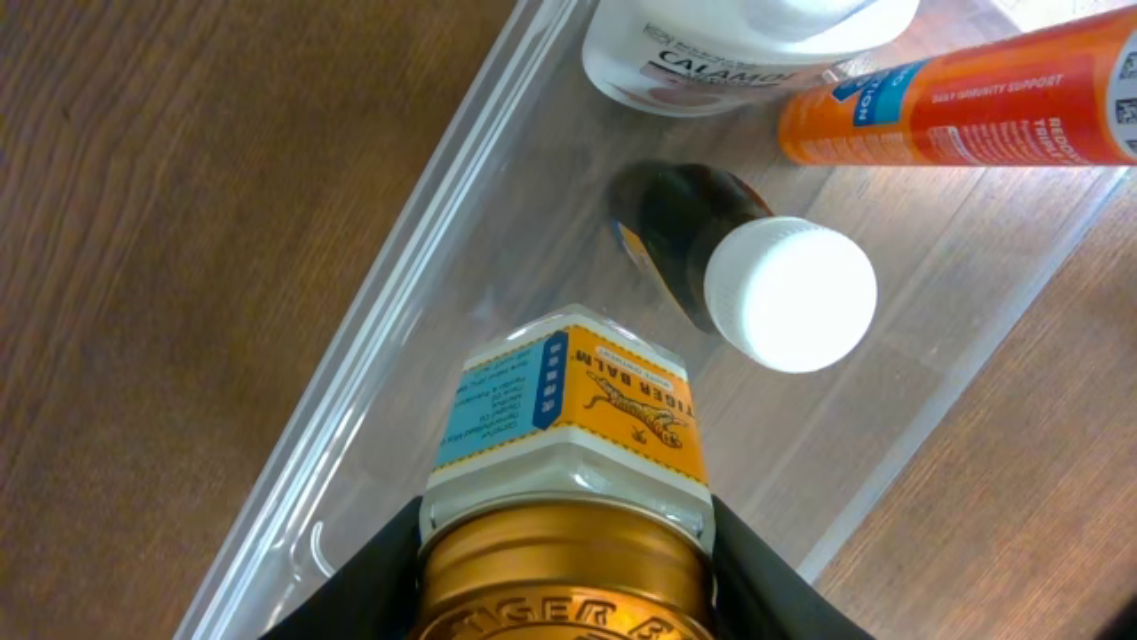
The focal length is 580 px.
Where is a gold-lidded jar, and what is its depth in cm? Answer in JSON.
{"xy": [558, 569], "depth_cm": 6.6}
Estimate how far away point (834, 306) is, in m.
0.113
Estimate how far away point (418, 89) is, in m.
0.205
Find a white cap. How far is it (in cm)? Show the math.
Pixel: (791, 278)
Edge pixels: (712, 254), (865, 331)
Span in pixels = sqrt((865 - 712)^2 + (331 - 254)^2) = 171 px
Real span ≈ 3.4 cm
Distance = focal length * real span / span in pixels = 580 * 3.4 / 171 = 11.5 cm
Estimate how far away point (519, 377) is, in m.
0.092
